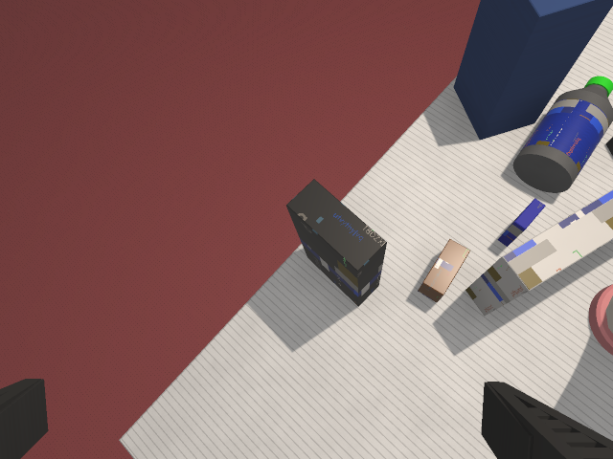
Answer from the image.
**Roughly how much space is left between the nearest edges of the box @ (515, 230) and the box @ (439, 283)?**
5.2 centimeters.

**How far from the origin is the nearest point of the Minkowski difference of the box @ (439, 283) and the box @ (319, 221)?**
4.6 centimeters.

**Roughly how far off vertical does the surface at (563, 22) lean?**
0°.

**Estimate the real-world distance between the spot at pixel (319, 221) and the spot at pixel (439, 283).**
17.7 centimeters.

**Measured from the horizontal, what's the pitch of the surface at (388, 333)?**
0°.

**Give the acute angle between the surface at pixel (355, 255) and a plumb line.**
90°.

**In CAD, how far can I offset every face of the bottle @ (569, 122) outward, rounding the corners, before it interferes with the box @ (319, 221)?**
22.3 centimeters.

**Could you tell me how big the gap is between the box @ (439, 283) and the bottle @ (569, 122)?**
13.4 centimeters.

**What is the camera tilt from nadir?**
21°.

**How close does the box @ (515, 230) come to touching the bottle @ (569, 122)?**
4.9 centimeters.

